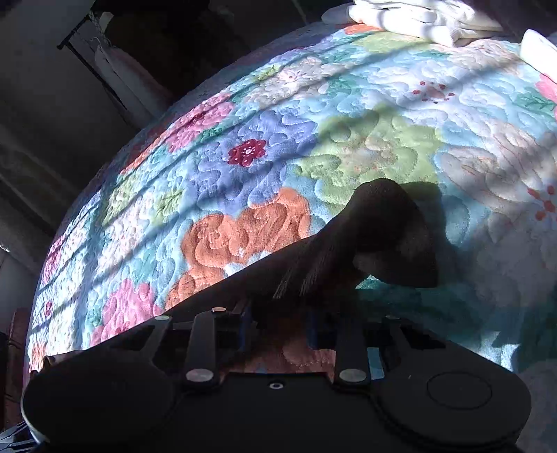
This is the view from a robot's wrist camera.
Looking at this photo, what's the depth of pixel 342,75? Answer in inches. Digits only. 10.9
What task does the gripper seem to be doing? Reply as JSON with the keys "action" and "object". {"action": "handling or folding", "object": "dark cloth"}
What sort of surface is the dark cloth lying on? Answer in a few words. A colorful floral quilt
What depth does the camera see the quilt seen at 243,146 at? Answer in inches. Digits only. 11.0
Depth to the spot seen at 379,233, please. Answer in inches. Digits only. 4.8
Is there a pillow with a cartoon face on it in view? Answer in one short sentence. No, no pillow with a cartoon face can be seen.
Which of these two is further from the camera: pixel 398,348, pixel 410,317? pixel 410,317
